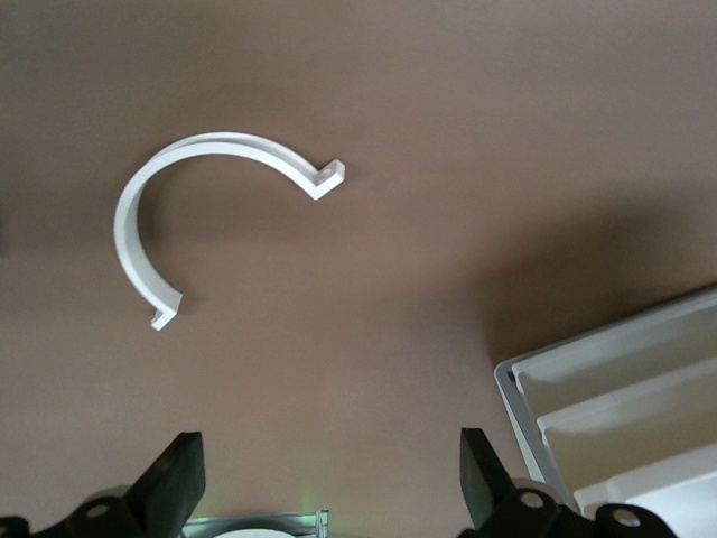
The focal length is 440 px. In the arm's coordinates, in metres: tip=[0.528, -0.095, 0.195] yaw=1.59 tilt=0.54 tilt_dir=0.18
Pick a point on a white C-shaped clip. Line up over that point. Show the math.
White C-shaped clip: at (128, 226)
Spot straight below the gripper: (321, 203)
Gap right in the picture ~ -0.135 m
Gap up in the picture ~ 0.001 m
Picture right, in the arm's axes = (cos(yaw), sin(yaw)) = (cos(1.59), sin(1.59)) = (-0.019, 1.000)
Picture up, in the arm's axes = (-sin(yaw), cos(yaw)) = (-1.000, -0.019)
Move = gap right * picture right + gap up * picture up = -0.135 * (-0.019, 1.000) + 0.001 * (-1.000, -0.019) = (0.002, -0.135) m
Target = tip + move = (0.528, -0.095) + (0.002, -0.135) = (0.530, -0.230) m
Distance to move = sqrt(0.002**2 + (-0.135)**2) = 0.135 m
Lined up already (within 0.02 m)? 0.135 >= 0.02, so no
